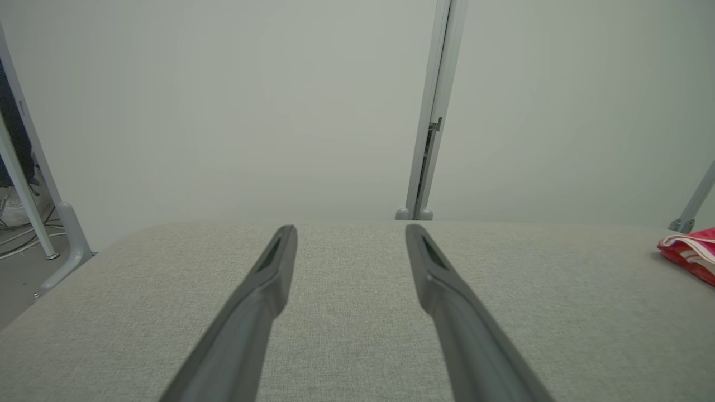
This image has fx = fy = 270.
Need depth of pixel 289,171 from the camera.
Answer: About 28.8 in.
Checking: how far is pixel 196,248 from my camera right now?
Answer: The camera is 14.1 in from pixel 196,248.
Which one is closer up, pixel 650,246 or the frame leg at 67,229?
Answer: I'd say pixel 650,246.
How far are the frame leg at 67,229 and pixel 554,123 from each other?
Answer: About 54.6 in.
